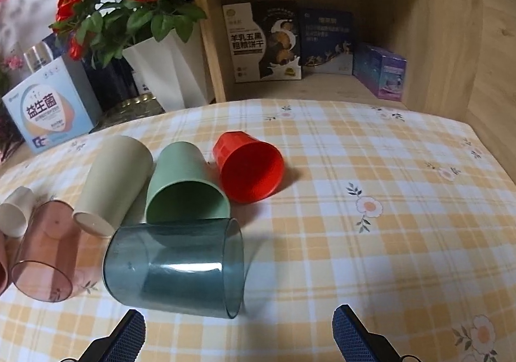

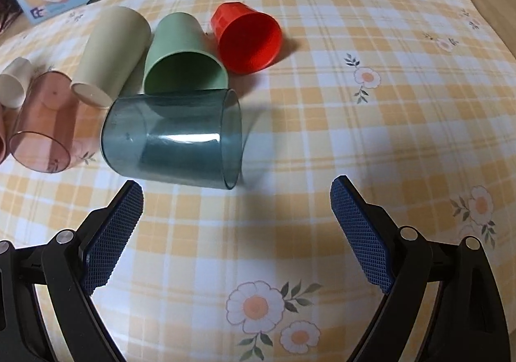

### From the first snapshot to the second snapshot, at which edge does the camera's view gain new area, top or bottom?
Bottom.

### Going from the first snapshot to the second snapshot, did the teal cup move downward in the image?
No.

